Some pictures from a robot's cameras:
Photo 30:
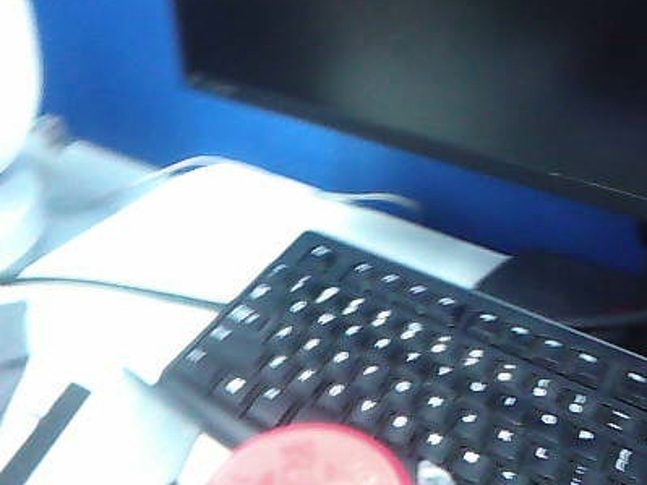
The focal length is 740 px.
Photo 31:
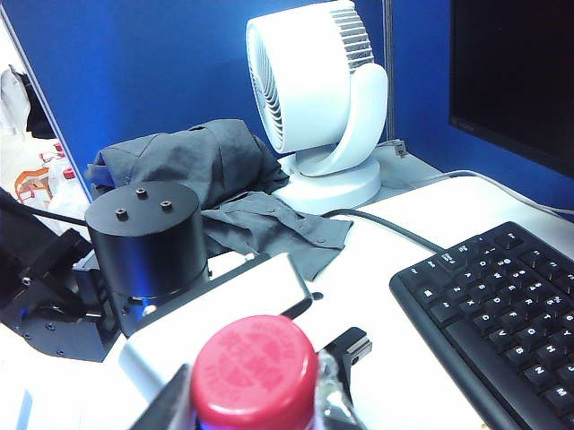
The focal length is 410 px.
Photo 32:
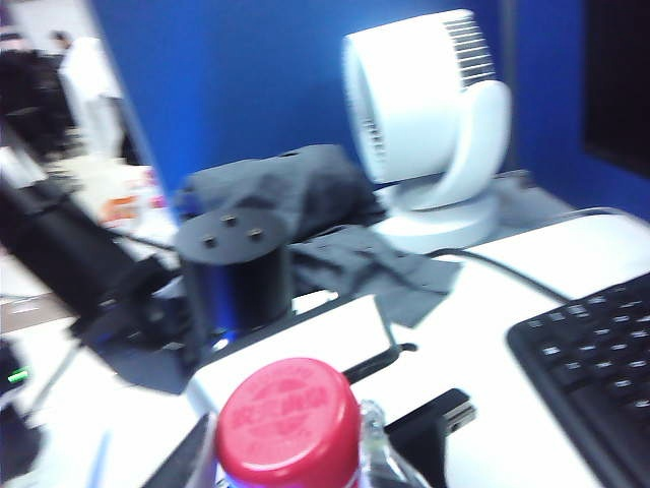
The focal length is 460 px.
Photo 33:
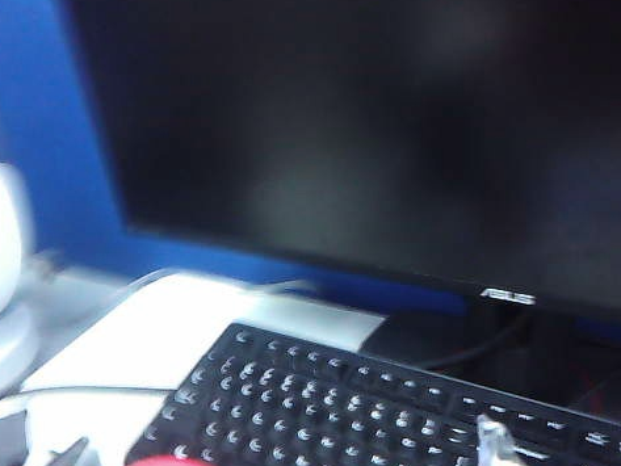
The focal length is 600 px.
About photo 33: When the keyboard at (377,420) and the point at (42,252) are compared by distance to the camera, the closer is the keyboard at (377,420).
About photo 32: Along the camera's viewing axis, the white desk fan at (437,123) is 50.6 centimetres out.
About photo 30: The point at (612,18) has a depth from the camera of 27.9 centimetres.
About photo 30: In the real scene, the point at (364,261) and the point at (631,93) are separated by 19.0 centimetres, point to point.
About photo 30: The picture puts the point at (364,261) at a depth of 43.4 centimetres.
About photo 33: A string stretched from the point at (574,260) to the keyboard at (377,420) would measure 17.3 centimetres.
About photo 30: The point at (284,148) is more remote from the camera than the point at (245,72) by 19.2 centimetres.
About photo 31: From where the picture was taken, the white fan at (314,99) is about 50.7 centimetres away.
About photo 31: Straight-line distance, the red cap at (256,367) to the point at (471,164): 58.7 centimetres.
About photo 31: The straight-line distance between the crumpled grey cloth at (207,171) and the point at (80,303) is 27.6 centimetres.
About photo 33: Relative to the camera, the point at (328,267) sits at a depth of 41.3 centimetres.
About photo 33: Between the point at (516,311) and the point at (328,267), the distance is 13.3 centimetres.
